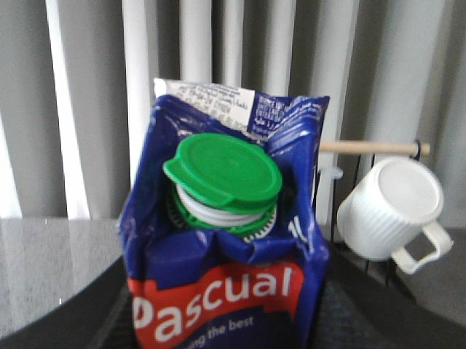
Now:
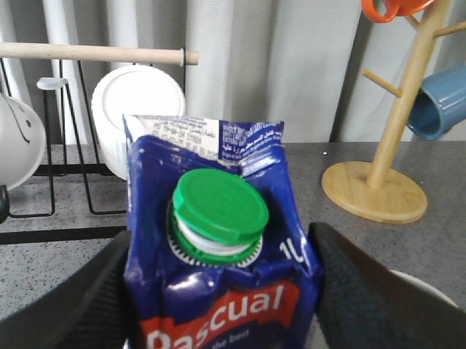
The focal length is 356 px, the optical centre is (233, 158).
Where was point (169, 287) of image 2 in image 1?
moved
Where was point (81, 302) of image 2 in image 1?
on the gripper
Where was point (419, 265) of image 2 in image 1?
out of view
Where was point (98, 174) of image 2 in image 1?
hidden
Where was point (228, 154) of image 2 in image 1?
moved
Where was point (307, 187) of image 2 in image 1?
out of view
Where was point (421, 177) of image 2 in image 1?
out of view
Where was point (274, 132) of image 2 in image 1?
moved
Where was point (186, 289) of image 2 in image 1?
moved
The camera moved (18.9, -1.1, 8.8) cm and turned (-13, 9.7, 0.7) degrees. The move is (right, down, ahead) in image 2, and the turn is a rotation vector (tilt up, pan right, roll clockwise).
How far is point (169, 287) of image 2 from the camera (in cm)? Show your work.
Same point in image 1: it moved, so can't triangulate
Depth by eye ≈ 8.4 cm
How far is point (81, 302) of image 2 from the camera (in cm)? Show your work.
Same point in image 1: it moves with the camera, so can't triangulate
Depth by eye ≈ 7.2 cm
